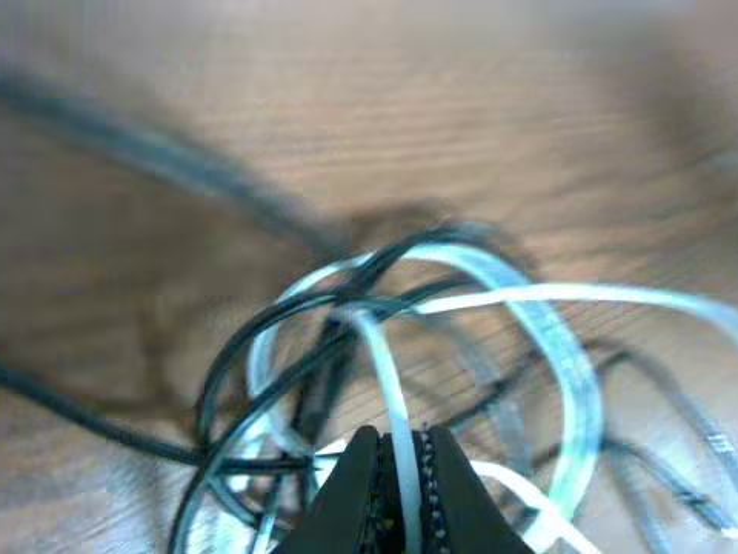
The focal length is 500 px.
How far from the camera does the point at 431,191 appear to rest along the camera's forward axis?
0.213 metres

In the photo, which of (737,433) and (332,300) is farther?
(737,433)

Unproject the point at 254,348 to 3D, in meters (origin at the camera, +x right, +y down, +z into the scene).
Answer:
(-0.037, 0.023, 0.166)

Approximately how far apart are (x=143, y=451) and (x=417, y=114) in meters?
0.164

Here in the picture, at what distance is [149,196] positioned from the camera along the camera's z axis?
0.162 m

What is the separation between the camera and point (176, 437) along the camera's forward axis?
0.151 metres

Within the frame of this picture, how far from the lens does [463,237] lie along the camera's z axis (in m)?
0.215

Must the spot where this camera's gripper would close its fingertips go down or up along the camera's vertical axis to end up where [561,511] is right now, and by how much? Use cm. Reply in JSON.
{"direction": "down", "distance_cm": 6.8}

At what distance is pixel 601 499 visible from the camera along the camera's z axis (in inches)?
8.75

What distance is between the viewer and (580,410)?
227 millimetres

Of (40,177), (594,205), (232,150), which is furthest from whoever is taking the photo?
(594,205)

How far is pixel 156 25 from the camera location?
0.174 m

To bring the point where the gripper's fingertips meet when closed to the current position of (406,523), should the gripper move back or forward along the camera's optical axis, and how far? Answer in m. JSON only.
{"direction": "back", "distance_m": 0.020}

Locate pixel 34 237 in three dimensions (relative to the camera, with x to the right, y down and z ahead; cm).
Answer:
(-9.3, -1.1, 14.6)

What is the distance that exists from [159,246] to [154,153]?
31 millimetres

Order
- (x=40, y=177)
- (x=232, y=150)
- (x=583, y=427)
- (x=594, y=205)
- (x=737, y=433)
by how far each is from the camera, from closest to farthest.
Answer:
(x=40, y=177), (x=232, y=150), (x=583, y=427), (x=594, y=205), (x=737, y=433)

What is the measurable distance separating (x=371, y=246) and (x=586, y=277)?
0.122 meters

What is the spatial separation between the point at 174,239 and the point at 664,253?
0.867ft

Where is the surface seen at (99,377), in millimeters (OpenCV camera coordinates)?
(-76, 28, 146)

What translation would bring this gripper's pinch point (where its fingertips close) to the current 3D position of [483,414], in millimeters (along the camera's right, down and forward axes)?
(41, 22, 106)

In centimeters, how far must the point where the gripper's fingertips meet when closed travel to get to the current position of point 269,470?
7.7

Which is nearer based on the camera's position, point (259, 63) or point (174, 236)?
point (174, 236)

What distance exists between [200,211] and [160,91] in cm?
4.2

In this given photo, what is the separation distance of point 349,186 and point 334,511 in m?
0.146

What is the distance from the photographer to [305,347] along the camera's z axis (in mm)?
173

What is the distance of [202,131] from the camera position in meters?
0.174

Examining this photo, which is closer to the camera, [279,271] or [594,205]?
[279,271]
